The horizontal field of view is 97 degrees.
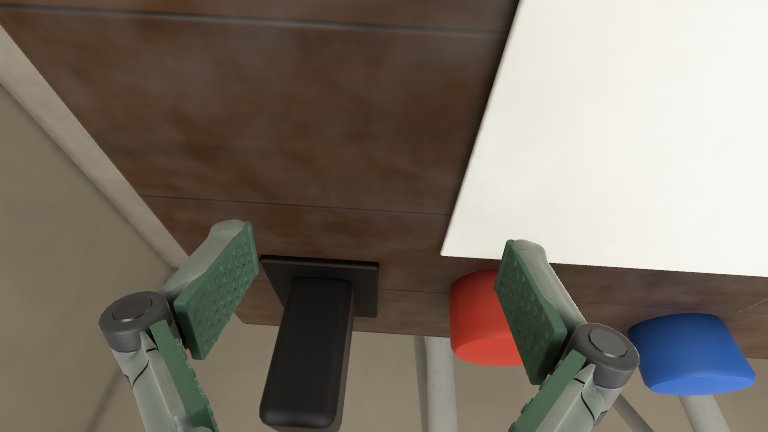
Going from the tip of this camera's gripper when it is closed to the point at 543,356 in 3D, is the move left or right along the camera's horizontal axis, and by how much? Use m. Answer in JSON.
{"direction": "right", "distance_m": 0.048}

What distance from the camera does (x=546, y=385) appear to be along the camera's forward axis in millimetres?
77

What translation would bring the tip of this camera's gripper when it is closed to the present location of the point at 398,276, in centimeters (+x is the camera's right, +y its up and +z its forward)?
(1.8, -4.8, 22.2)

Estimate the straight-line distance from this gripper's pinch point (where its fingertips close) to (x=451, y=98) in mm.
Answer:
106

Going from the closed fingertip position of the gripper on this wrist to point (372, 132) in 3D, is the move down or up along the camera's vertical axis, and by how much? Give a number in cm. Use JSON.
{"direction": "up", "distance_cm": 6.7}

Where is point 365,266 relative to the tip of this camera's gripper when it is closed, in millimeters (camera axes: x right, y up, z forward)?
(-15, -34, 197)

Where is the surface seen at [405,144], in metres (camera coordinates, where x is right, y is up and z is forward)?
(0.014, 0.046, 0.218)

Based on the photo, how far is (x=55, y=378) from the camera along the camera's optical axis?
133.2cm

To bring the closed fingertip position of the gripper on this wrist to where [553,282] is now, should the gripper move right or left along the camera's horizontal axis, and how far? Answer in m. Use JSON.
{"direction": "right", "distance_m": 0.056}

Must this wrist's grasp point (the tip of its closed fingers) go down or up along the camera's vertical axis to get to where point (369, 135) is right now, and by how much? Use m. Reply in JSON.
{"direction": "up", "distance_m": 0.066}

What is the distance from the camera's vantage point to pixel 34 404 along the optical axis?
1.257 m

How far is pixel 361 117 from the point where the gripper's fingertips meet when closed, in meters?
0.102

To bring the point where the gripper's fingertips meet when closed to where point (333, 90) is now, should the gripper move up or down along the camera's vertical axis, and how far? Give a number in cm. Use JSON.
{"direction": "up", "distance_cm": 8.6}

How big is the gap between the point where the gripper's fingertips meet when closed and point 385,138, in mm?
103

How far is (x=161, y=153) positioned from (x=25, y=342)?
5.135 ft

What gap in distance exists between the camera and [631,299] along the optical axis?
36.8cm

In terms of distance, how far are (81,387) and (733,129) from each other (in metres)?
2.099

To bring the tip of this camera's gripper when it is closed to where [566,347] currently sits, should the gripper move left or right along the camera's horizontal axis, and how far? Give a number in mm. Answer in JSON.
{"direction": "right", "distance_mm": 53}

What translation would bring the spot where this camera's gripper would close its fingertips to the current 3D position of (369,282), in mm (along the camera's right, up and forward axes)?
(-12, -54, 219)

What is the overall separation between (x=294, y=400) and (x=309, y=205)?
162mm
